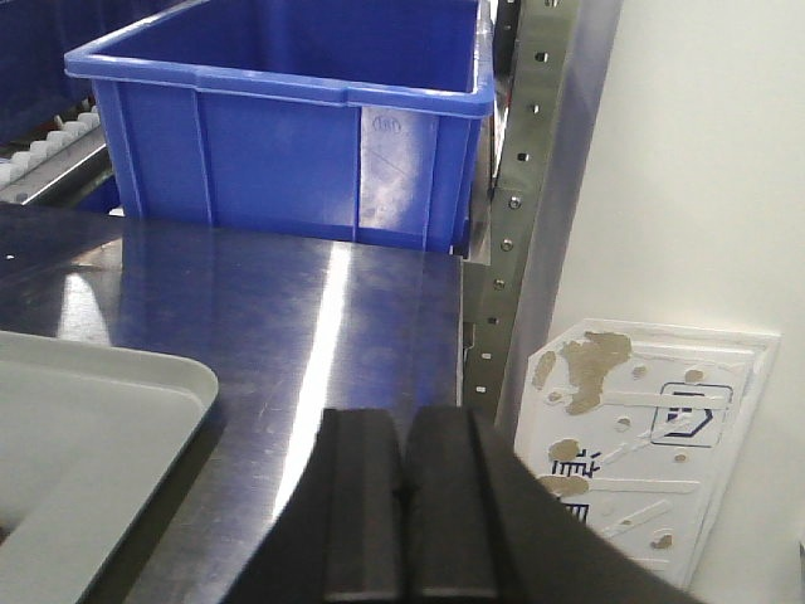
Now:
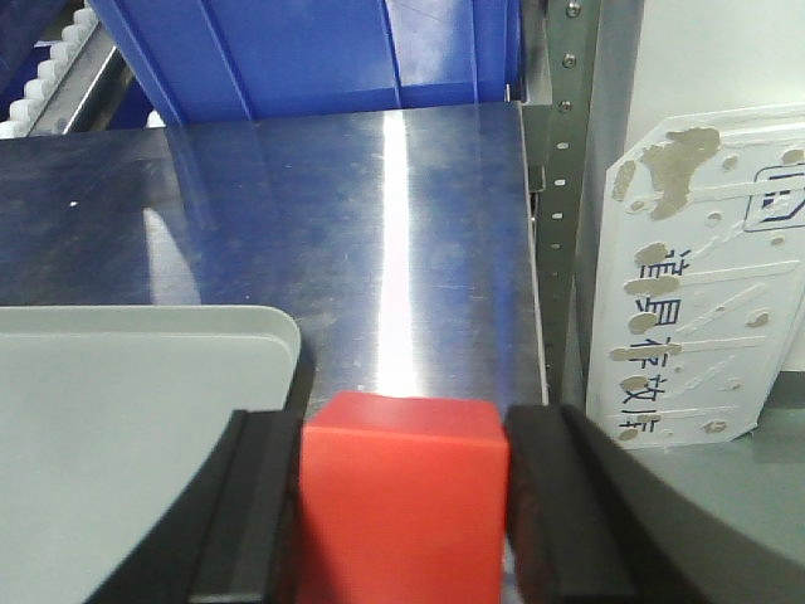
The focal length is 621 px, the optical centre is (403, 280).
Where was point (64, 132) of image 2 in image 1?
[23, 203]
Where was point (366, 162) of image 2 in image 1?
[314, 274]
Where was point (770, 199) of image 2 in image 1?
[674, 414]
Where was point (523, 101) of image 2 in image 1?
[465, 258]
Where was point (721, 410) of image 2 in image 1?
out of view
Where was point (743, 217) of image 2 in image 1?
[650, 427]
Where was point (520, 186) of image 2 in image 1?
[454, 315]
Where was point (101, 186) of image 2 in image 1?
[43, 249]
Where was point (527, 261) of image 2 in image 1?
[453, 371]
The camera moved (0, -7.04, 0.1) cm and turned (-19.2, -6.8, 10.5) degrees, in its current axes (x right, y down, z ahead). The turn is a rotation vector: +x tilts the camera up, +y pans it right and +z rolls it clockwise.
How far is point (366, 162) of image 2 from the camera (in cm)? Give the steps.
Same point in image 1: (314, 274)
Lens distortion: small
With the camera's turn undone = (314, 274) rotated by (19.2, 6.8, -10.5) degrees = (366, 70)
Disparity in y = 70 − 162 = -92 px
Pixels from centre = 70 − 280 = -210 px
Depth = (focal length × move down − pixels from centre × move ahead) / disparity = (621 × (-7.04) − (-210) × 0.1) / (-92) = (-4371.84 − (-21)) / (-92) = -4350.84 / (-92) = 47.3 cm
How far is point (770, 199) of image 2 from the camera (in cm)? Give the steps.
Same point in image 1: (674, 414)
Lens distortion: small
With the camera's turn undone = (674, 414) rotated by (19.2, 6.8, -10.5) degrees = (768, 144)
Disparity in y = 144 − 199 = -55 px
Pixels from centre = 144 − 280 = -136 px
Depth = (focal length × move down − pixels from centre × move ahead) / disparity = (621 × (-7.04) − (-136) × 0.1) / (-55) = (-4371.84 − (-13.6)) / (-55) = -4358.24 / (-55) = 79.2 cm
